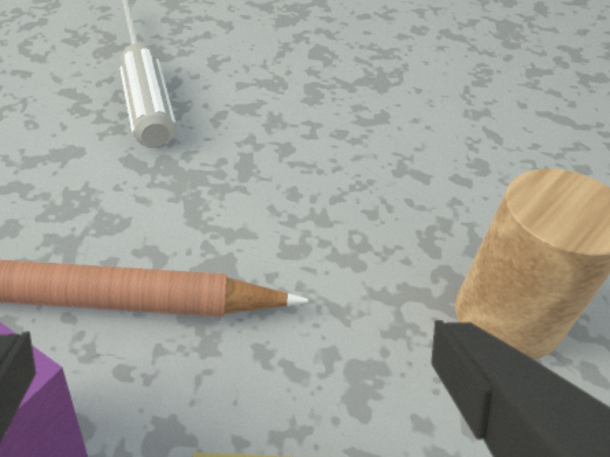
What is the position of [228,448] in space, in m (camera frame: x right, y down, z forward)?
(-0.027, 0.076, 0.221)

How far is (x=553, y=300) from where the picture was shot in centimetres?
23.9

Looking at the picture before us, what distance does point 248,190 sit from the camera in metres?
0.316

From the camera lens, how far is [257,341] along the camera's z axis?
255mm

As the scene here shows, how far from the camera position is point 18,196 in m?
0.295

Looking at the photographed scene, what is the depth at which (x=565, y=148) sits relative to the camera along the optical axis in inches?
14.45

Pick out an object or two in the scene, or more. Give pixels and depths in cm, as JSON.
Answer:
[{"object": "marker", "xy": [102, 288], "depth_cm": 24.4}, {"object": "screwdriver", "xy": [145, 92], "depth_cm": 32.9}, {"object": "cylinder", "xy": [544, 257], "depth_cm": 22.8}]

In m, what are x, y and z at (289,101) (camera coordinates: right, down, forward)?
(-0.010, -0.071, 0.372)

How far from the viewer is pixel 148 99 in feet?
1.066

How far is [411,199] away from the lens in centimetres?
32.5

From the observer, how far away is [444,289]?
0.286 meters
